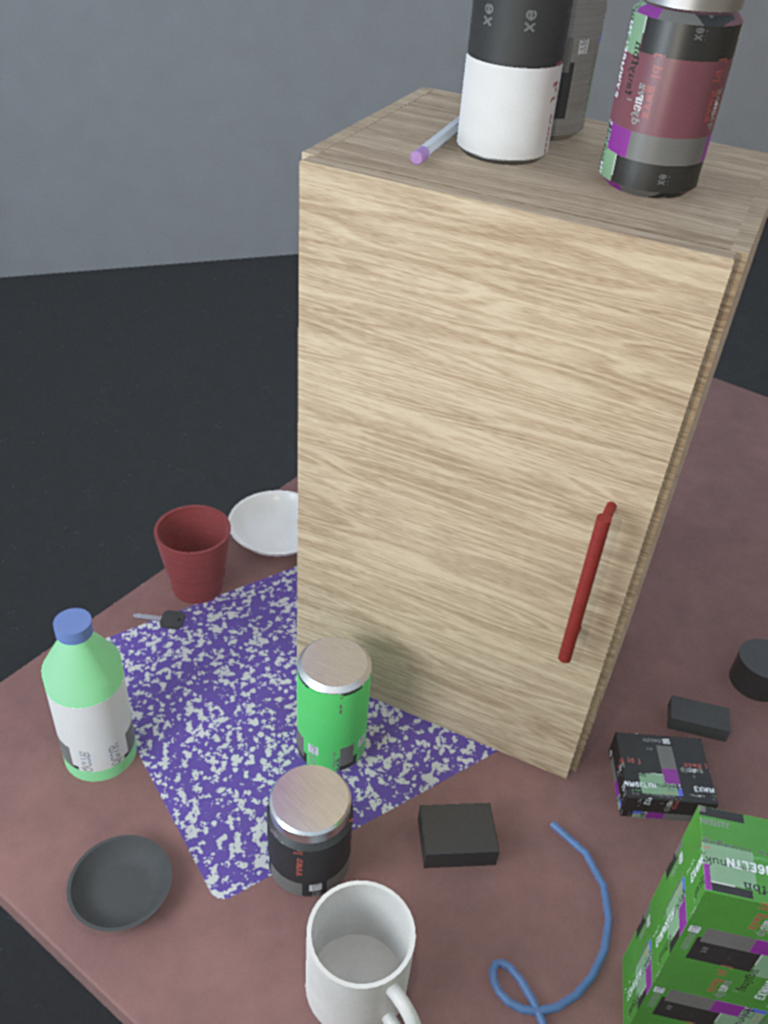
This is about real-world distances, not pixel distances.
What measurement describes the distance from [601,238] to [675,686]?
567 mm

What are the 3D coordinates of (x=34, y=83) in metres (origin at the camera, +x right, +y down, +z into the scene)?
(-1.075, -1.319, 2.784)

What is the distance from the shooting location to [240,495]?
7.450 feet

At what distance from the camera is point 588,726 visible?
0.829 meters

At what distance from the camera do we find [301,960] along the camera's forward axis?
2.356ft

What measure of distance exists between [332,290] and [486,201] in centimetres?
13.9

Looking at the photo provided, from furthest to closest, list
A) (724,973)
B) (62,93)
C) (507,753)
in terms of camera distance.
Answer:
(62,93), (507,753), (724,973)

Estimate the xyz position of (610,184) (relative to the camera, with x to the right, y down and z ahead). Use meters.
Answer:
(0.155, -0.224, 0.618)

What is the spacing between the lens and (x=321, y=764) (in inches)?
33.20

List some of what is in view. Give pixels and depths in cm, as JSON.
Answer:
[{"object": "box", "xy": [660, 776], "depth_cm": 83.8}]

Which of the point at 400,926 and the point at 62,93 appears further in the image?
the point at 62,93

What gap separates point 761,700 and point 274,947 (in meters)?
0.558

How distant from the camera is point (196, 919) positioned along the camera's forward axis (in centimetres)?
73.8

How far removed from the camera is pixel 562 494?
0.680 m

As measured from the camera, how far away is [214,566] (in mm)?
980

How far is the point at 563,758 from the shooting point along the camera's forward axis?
0.847 metres

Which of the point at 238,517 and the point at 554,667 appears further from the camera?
the point at 238,517

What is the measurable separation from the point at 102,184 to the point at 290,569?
2.433 m
